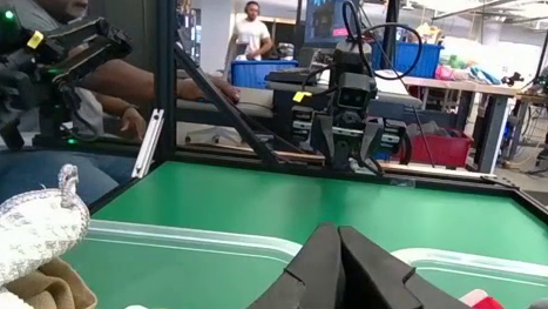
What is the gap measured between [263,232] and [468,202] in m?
0.439

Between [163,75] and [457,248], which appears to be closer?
[457,248]

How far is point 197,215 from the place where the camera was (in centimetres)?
61.9

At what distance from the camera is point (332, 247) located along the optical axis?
87 mm

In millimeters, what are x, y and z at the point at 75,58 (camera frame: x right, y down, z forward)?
(-458, -222, 926)

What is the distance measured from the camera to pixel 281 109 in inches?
50.95

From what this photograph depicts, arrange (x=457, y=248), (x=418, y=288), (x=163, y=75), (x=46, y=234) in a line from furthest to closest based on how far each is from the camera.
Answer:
(x=163, y=75), (x=457, y=248), (x=46, y=234), (x=418, y=288)

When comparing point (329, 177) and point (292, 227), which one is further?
point (329, 177)

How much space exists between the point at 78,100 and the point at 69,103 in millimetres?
33

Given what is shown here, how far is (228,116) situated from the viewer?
0.822 m

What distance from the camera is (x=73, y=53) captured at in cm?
91.9

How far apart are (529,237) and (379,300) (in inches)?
26.99

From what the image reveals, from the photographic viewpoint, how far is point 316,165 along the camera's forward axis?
877 mm

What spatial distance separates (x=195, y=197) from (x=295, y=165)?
246 millimetres

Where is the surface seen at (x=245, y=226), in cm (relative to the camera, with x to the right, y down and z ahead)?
(-4.3, 11.2, 59.2)

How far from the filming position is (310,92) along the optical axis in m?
0.612

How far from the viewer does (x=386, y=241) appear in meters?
0.568
